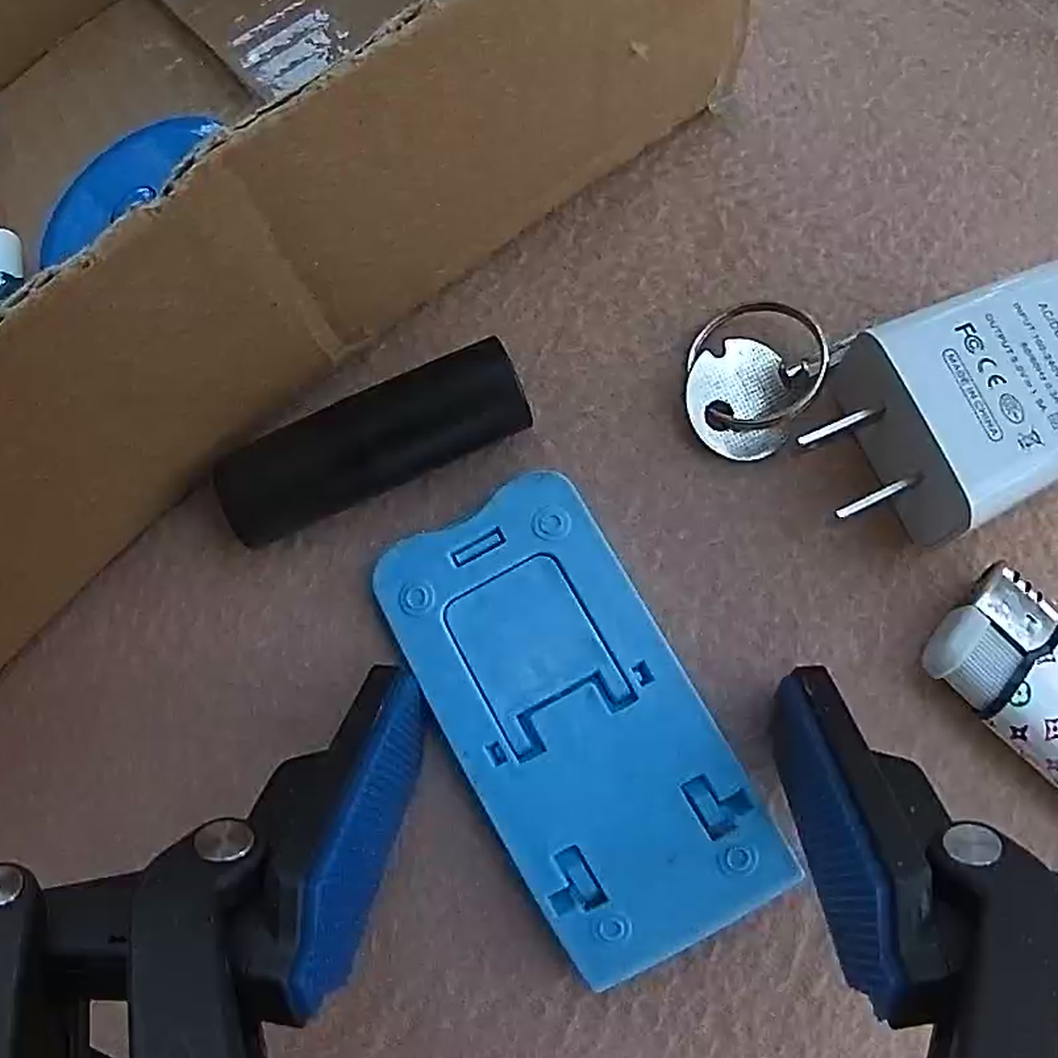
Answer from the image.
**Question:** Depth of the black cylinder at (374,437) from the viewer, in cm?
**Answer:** Roughly 12.4 cm.

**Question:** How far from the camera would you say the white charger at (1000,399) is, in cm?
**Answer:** Roughly 11.5 cm.

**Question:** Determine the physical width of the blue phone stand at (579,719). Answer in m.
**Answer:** Roughly 0.037 m.

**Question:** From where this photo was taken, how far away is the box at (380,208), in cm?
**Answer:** Roughly 10.8 cm.

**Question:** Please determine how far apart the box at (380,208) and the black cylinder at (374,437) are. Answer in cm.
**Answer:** Roughly 3.6 cm.

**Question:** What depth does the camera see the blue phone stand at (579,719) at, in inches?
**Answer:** Roughly 4.6 in.

